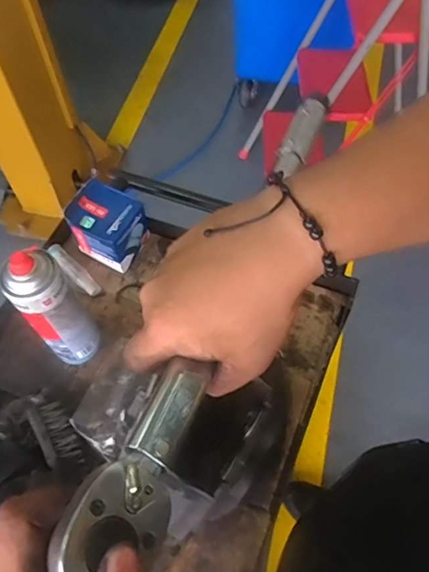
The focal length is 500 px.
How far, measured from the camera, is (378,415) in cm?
145.1

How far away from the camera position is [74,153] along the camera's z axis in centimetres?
186.8

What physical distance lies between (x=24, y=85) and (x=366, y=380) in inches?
56.45

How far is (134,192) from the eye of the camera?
864 millimetres

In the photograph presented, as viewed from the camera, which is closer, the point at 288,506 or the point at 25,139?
the point at 288,506

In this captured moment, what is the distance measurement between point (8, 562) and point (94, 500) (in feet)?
0.146

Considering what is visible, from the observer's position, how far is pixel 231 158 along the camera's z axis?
2198mm

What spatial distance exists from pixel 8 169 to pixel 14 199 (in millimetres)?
211

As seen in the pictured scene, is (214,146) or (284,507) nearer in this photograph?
(284,507)

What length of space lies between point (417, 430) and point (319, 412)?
27.1 cm

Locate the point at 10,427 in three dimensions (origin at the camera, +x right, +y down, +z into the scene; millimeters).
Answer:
(-264, 184, 652)

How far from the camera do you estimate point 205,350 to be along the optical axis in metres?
0.271

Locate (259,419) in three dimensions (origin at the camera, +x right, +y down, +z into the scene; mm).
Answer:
(53, 157, 595)

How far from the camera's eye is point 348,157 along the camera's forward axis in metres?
0.277

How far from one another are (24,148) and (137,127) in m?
0.705

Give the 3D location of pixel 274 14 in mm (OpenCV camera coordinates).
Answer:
(220, -1000, 1872)

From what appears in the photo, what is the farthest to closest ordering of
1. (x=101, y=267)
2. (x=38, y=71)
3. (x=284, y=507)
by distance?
(x=38, y=71), (x=284, y=507), (x=101, y=267)

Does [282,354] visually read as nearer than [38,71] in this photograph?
Yes

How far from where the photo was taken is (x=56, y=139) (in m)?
1.803

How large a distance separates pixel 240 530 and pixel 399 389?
999 millimetres

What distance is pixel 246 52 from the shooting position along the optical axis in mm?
1998

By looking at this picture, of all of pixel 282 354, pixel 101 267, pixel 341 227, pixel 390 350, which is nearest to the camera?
pixel 341 227

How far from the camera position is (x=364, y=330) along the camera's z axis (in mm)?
1495
